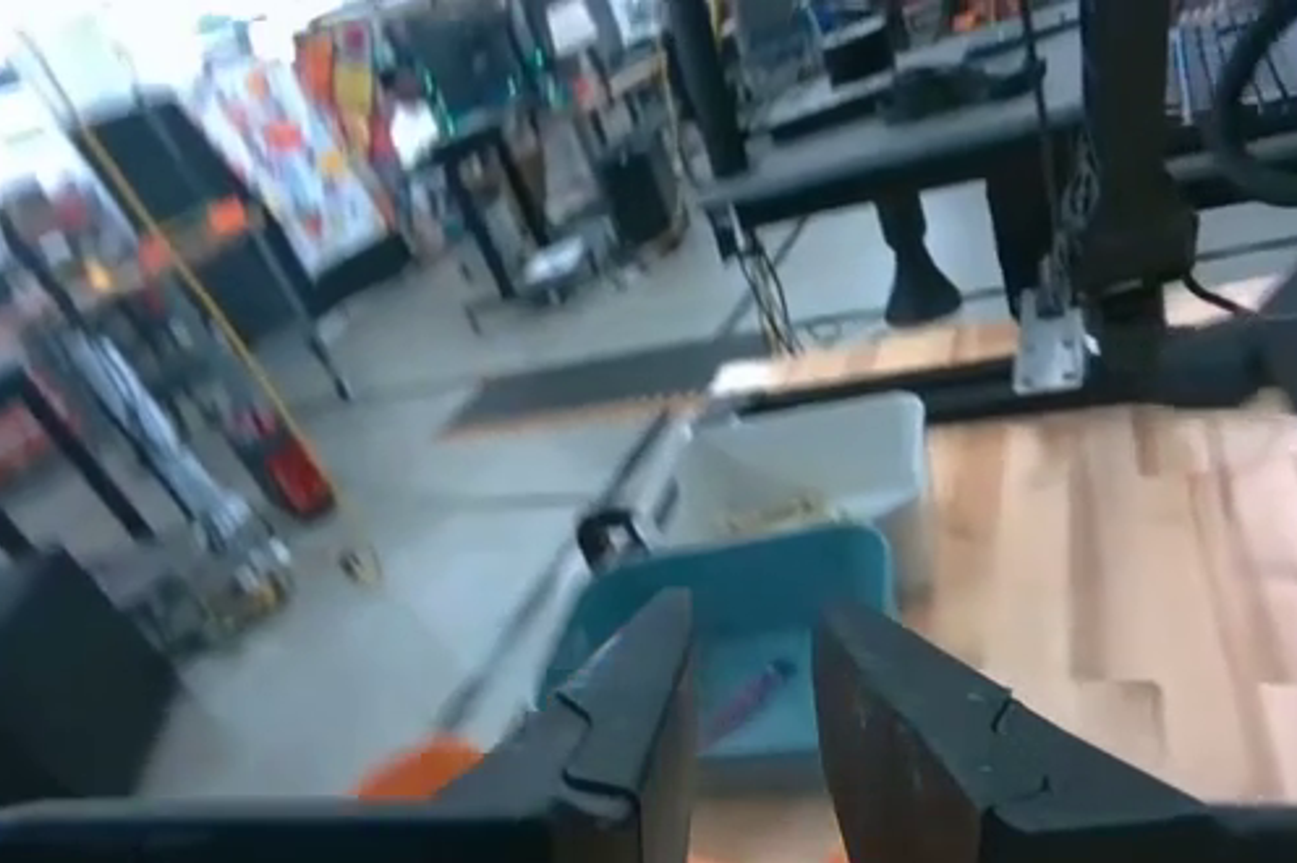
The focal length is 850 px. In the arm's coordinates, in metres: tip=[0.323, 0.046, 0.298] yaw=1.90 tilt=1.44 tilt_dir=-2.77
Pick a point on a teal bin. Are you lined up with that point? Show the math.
Teal bin: at (767, 584)
Spot straight below the gripper: below the image
Gap right in the image ~ -0.033 m
Gap up in the image ~ 0.359 m
Image right, in the arm's axes = (cos(yaw), sin(yaw)) = (cos(1.90), sin(1.90)) = (-0.323, 0.946)
Image up, in the arm's axes = (-sin(yaw), cos(yaw)) = (-0.946, -0.323)
Move = gap right * image right + gap up * image up = -0.033 * (-0.323, 0.946) + 0.359 * (-0.946, -0.323) = (-0.329, -0.147) m
Target = tip + move = (0.323, 0.046) + (-0.329, -0.147) = (-0.006, -0.101) m
Length of the move = sqrt((-0.329)**2 + (-0.147)**2) = 0.360 m
Lined up (within 0.02 m)? 0.360 >= 0.02, so no
